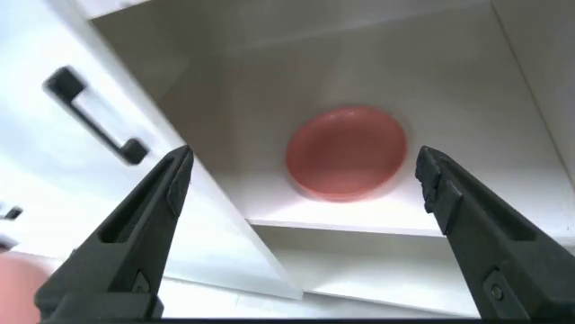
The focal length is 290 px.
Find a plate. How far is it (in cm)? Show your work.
Location: (346, 150)
Endpoints: (286, 154), (406, 154)
Span in pixels = 406 - 286 = 120 px
True span ≈ 16.8 cm
Distance from the camera = focal length × true span / span in pixels = 290 × 16.8 / 120 = 40.6 cm
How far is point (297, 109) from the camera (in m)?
0.52
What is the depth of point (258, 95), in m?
0.58
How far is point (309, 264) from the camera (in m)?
0.63
